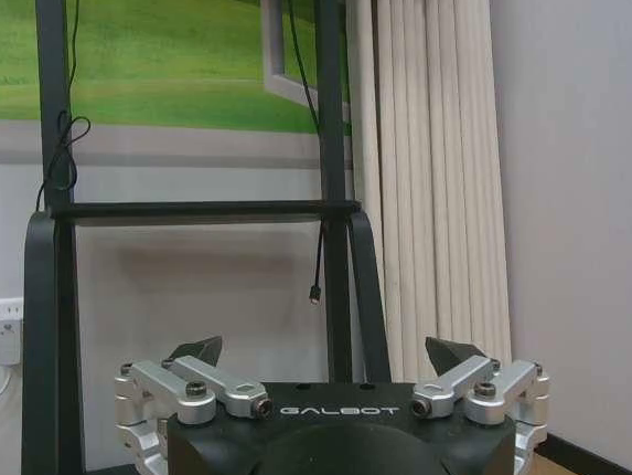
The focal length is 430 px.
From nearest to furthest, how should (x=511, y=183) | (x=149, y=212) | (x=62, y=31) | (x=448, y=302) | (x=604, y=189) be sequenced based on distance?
(x=149, y=212) < (x=62, y=31) < (x=604, y=189) < (x=448, y=302) < (x=511, y=183)

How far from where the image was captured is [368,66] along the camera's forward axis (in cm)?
96.0

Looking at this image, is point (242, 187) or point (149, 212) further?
point (242, 187)

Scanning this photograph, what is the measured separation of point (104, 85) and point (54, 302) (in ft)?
1.597

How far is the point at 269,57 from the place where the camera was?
100.6 cm

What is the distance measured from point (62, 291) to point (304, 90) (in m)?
0.683

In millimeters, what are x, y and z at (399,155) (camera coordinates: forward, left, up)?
(960, -184, 181)

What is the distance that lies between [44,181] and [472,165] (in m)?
0.890

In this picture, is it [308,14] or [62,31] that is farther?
[308,14]

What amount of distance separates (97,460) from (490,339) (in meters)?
0.904

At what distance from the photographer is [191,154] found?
36.88 inches

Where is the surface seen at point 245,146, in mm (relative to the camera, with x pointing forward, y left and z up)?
(982, 161, 207)

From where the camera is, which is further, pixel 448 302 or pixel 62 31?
pixel 448 302

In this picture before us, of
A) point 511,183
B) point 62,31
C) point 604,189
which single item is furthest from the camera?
point 511,183

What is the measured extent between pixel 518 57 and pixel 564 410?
2.687 feet

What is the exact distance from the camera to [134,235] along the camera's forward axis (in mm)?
890

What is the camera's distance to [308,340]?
102.8 centimetres

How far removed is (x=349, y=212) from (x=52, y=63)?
0.570m

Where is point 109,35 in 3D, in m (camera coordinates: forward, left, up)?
(0.878, 0.425, 0.415)

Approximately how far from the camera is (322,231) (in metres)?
0.925

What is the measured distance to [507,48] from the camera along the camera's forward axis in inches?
41.89

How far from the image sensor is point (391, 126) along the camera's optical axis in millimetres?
960

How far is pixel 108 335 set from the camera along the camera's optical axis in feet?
2.848
